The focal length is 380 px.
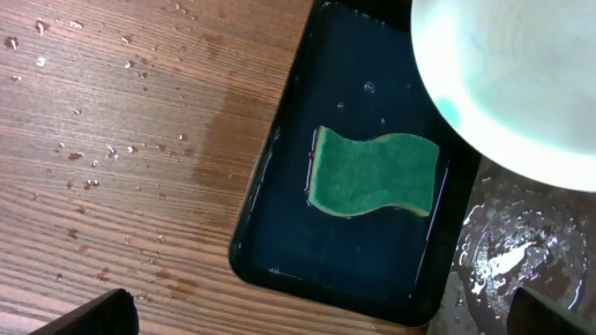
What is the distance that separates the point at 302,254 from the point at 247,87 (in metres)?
0.156

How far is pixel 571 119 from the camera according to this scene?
0.210 m

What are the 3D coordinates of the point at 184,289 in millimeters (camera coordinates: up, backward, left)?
(-103, -319, 95)

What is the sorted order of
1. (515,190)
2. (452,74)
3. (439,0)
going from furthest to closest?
(515,190) > (452,74) > (439,0)

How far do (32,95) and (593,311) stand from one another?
572mm

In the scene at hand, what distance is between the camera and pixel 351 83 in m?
0.348

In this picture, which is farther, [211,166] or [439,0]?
[211,166]

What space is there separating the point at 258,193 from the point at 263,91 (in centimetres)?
9.0

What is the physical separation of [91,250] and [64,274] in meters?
0.027

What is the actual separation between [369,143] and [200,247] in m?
0.171

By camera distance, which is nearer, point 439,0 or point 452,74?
point 439,0

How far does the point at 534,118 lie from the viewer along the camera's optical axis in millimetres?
223

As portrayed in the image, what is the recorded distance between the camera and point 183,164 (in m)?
0.324

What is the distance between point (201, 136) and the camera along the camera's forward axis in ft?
1.074

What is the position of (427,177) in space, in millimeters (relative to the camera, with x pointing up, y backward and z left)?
(-9, -334, -118)

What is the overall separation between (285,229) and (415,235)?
123mm

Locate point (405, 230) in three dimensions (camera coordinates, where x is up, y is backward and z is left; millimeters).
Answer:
(-60, -348, -102)

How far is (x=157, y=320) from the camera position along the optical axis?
0.314m

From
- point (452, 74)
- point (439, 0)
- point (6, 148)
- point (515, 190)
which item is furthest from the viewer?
point (515, 190)

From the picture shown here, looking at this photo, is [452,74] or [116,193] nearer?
[452,74]

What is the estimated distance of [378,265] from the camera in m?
0.343

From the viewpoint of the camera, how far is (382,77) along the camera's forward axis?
353 mm

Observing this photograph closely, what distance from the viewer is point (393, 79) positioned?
13.95 inches
